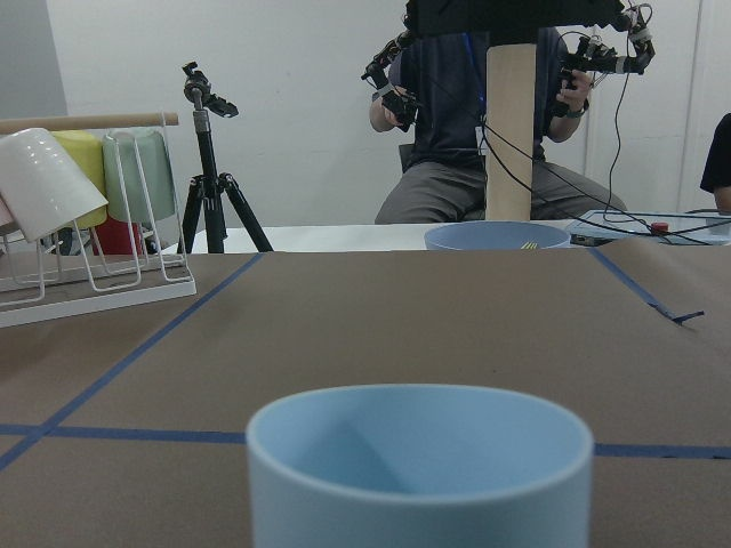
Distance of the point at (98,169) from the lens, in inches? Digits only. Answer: 20.6
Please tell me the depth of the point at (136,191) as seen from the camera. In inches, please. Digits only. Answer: 20.6
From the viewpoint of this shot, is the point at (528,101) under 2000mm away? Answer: yes
